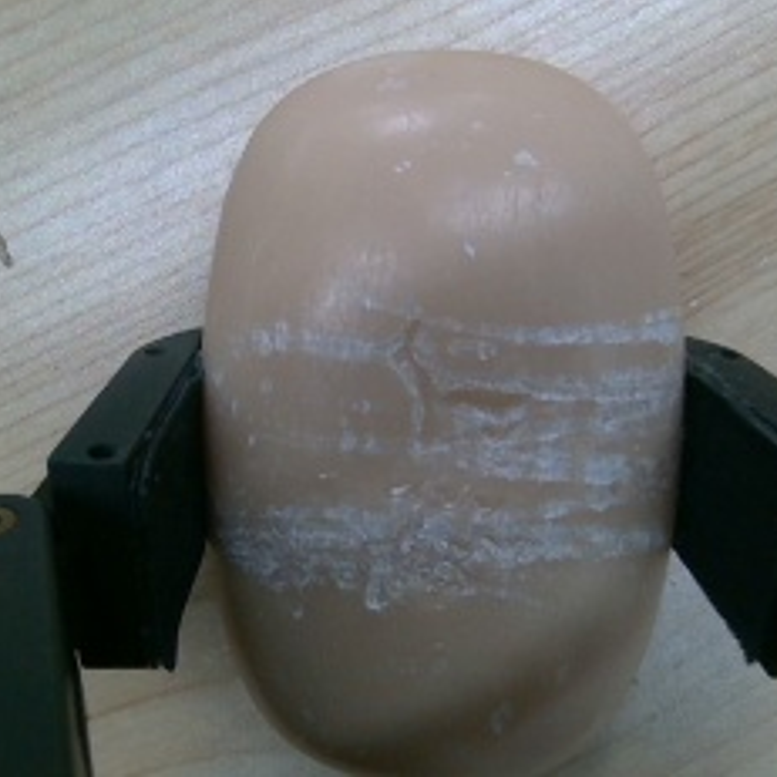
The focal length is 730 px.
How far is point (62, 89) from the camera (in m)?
0.10
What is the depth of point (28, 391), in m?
0.11
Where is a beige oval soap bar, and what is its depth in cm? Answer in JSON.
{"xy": [442, 341], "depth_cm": 7.2}
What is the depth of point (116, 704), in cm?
11.4
